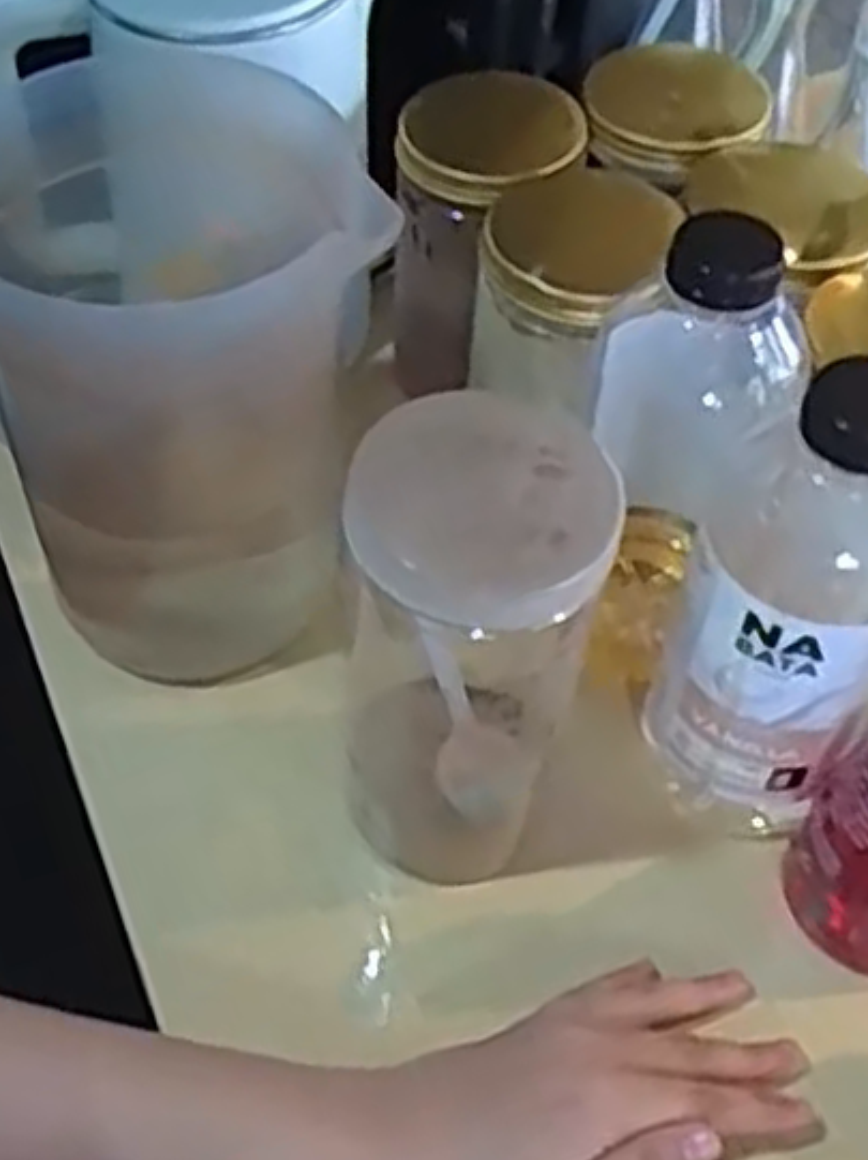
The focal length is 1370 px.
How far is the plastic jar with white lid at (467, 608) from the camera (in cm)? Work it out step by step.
Edge pixels: (520, 399), (389, 863)
Physical size: about 18.7 cm
Size in pixels = sqrt((520 - 389)^2 + (863 - 399)^2) = 482 px
Depth = focal length * physical size / size in pixels = 1370 * 18.7 / 482 = 53.2 cm
